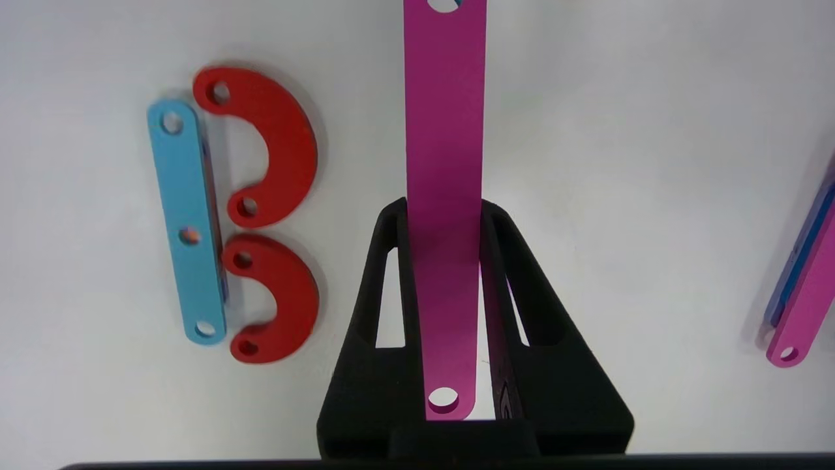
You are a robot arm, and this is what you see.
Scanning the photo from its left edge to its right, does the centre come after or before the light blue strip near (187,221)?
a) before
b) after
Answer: b
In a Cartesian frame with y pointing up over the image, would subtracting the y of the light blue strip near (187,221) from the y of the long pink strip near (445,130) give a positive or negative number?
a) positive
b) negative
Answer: a
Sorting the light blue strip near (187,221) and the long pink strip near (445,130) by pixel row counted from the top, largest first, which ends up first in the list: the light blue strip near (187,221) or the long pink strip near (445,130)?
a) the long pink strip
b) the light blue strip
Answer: b
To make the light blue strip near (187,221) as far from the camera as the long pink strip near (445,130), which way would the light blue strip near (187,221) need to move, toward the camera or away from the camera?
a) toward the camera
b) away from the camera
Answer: a
